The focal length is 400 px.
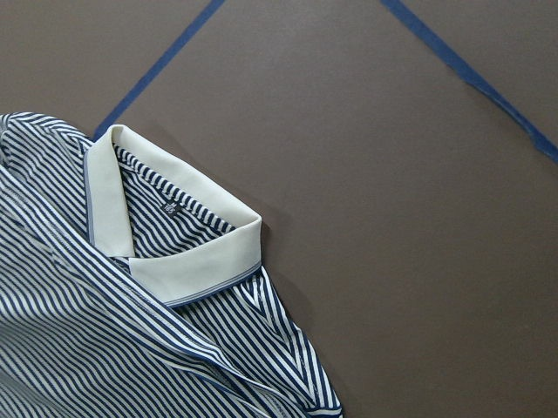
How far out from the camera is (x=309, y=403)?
0.981 feet

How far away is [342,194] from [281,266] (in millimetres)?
73

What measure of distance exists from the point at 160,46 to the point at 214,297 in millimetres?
226

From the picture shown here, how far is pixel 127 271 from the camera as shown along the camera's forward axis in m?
0.348

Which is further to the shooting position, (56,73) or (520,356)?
(56,73)

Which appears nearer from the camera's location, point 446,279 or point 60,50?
point 446,279

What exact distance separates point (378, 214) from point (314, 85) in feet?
0.370

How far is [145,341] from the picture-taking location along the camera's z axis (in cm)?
32.6

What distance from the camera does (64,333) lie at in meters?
0.350

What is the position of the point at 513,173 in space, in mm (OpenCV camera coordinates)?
(159, -23, 273)

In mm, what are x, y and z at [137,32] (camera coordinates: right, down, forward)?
(-131, -160, 368)

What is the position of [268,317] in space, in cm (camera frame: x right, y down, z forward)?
(-0.9, 8.5, 31.2)

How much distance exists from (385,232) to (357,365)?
100 mm

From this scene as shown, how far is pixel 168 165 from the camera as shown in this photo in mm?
343

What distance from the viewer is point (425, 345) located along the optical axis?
11.17 inches

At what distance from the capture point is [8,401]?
0.377m

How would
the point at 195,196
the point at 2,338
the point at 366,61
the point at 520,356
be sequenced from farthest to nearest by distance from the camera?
the point at 2,338 → the point at 195,196 → the point at 366,61 → the point at 520,356

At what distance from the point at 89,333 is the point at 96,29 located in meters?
0.280

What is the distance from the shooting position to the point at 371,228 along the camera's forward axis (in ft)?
0.980

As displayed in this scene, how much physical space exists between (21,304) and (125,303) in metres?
0.111

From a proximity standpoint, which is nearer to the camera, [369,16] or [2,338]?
[369,16]

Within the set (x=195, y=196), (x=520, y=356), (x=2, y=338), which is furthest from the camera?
(x=2, y=338)

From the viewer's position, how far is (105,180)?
1.170 feet
